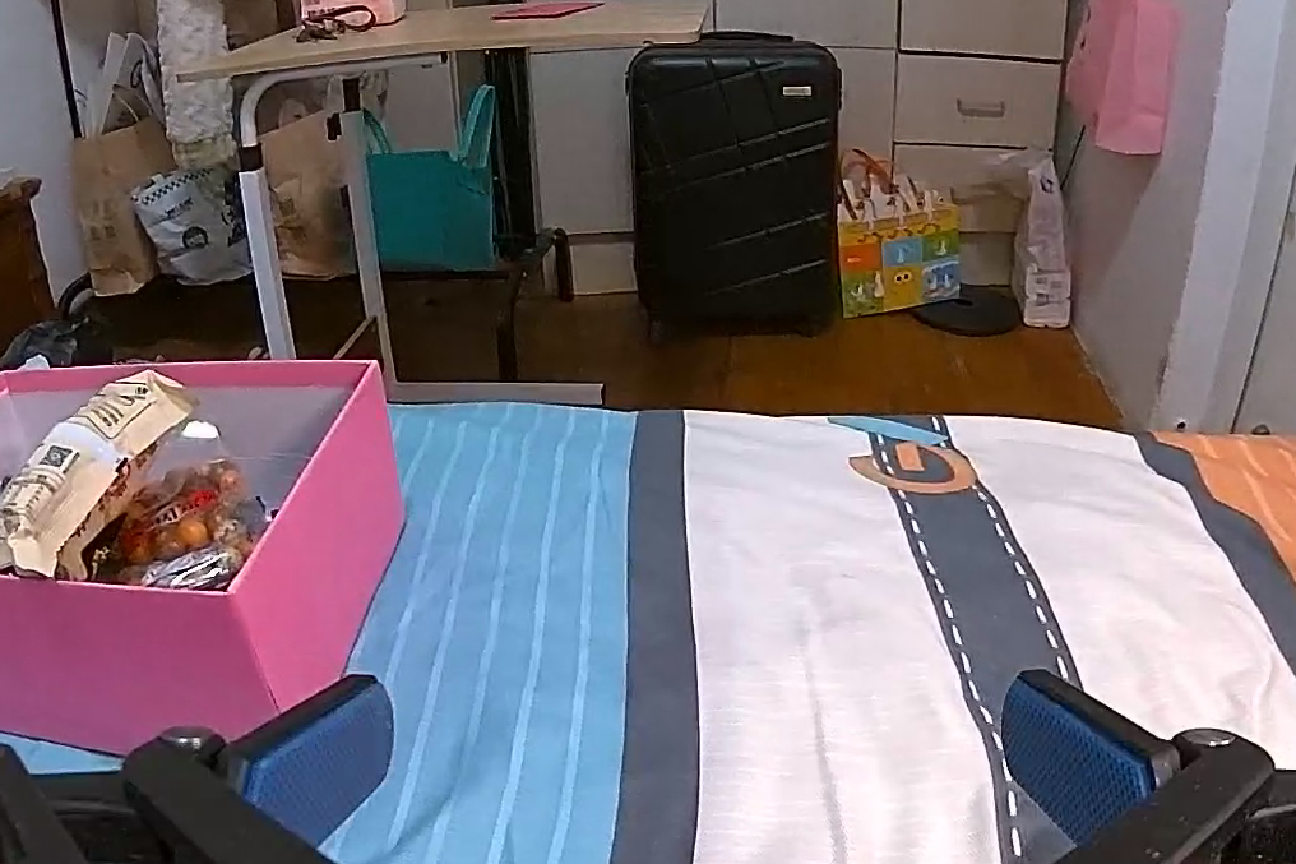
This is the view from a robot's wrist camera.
Question: In a vertically flipped version of this photo, is the teal bag at x=430, y=202 on the right or left? Format: JSON
Answer: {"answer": "left"}

Question: If a marble started at the teal bag at x=430, y=202 and rolled straight toward the right edge of the photo, would it cross the photo's centre line? Format: JSON
Answer: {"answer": "yes"}

